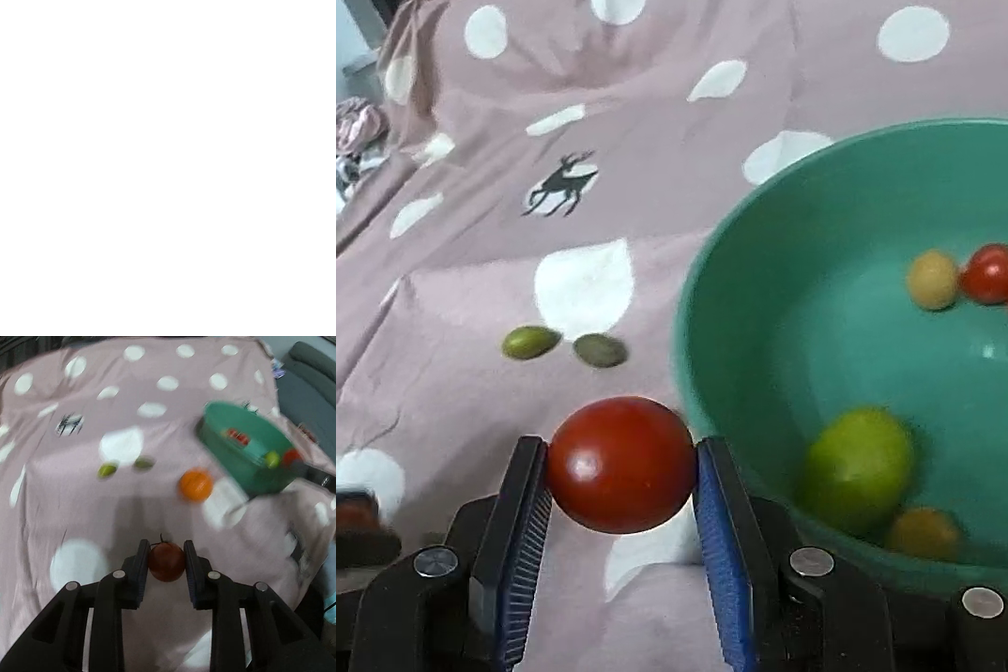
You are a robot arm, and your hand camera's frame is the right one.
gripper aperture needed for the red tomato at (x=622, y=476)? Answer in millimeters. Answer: It measures about 30 mm.
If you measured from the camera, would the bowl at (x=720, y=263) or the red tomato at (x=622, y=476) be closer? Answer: Pretty sure it's the red tomato.
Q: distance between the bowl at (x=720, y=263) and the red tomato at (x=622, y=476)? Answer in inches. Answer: ~5.2 in
